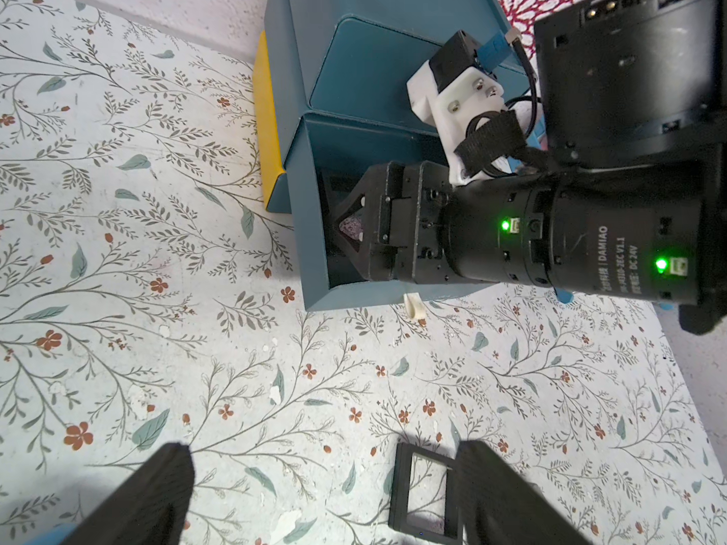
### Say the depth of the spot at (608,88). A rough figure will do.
0.14 m

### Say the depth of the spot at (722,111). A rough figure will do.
0.13 m

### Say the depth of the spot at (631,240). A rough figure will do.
0.16 m

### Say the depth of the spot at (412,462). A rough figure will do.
0.36 m

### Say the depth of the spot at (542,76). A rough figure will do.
0.16 m

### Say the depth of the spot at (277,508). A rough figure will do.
0.29 m

